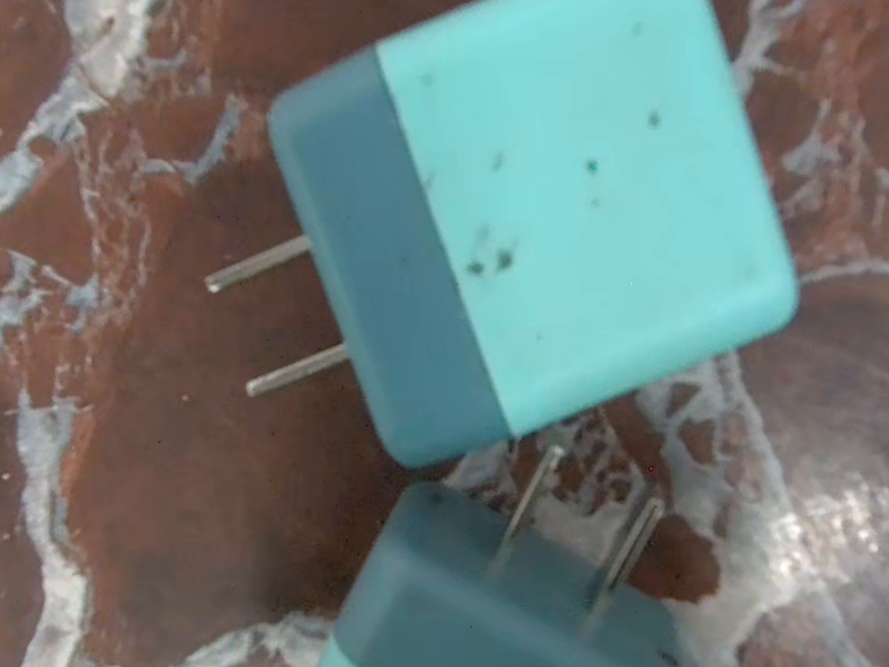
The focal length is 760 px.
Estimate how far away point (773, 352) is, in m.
0.101
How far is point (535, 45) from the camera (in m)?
0.075
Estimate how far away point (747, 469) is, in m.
0.103
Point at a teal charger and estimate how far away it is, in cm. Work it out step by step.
Location: (519, 165)
Edges: (411, 28), (571, 413)
Apparent span = √((571 − 411)² + (413 − 28)²) = 417 px
Actual span ≈ 4.0 cm
Depth = focal length × actual span ÷ apparent span = 760 × 4.0 ÷ 417 = 7.3 cm
